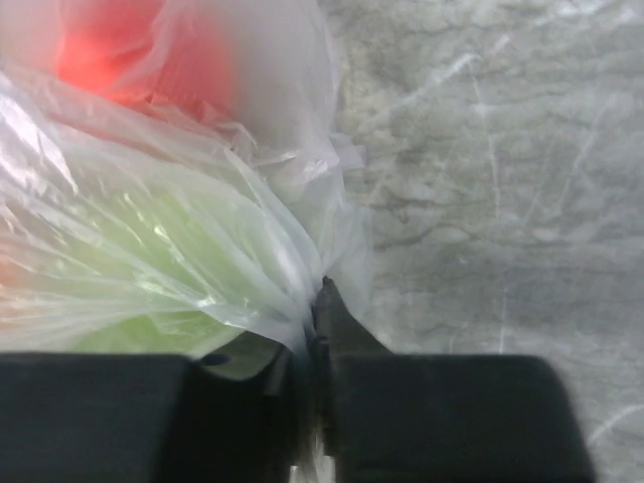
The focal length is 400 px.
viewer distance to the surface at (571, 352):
17.7 centimetres
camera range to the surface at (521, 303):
17.8 centimetres
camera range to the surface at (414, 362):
3.4 centimetres
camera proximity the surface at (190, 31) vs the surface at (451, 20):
the surface at (451, 20)
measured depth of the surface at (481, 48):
16.0 centimetres
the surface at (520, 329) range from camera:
18.1 centimetres
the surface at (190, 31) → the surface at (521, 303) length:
19.9 centimetres
